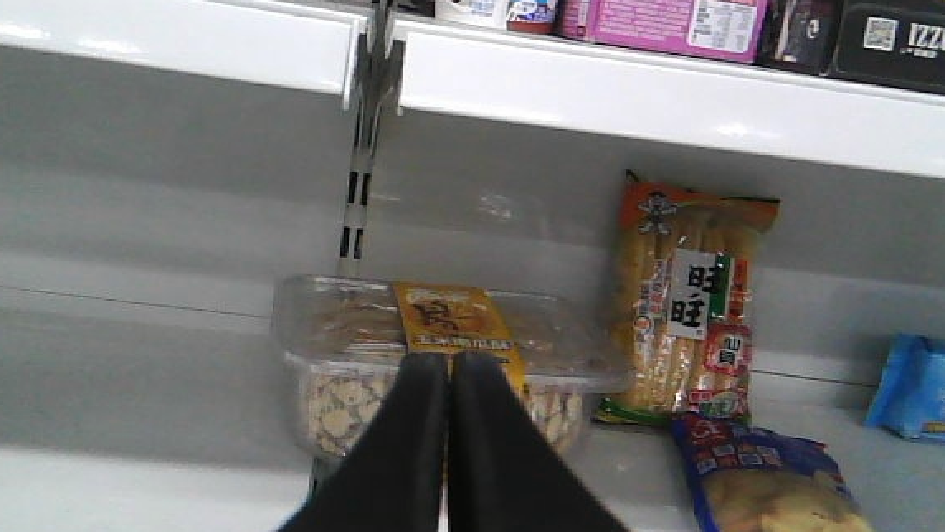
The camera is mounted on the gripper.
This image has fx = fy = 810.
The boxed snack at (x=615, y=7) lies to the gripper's right.
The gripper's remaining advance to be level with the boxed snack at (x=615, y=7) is 29.5 centimeters.
